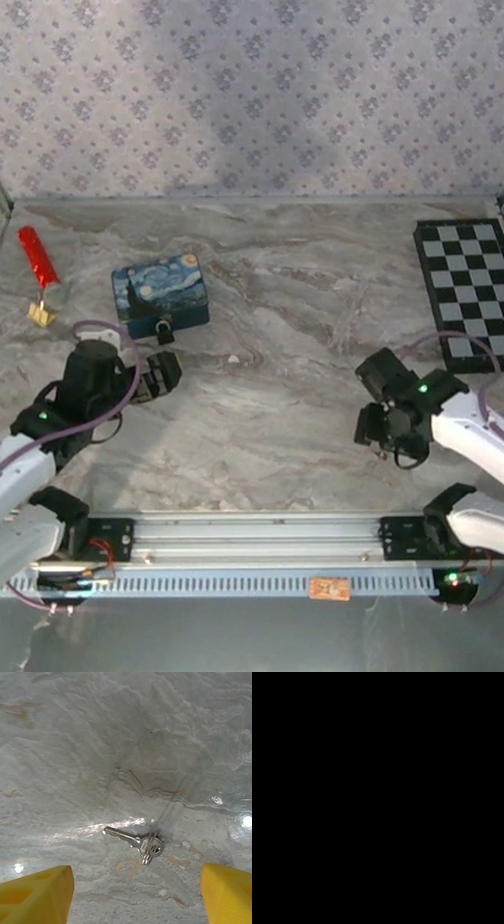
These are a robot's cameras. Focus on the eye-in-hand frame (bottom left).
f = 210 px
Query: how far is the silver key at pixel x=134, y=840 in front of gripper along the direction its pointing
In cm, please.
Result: Still 3.9 cm.
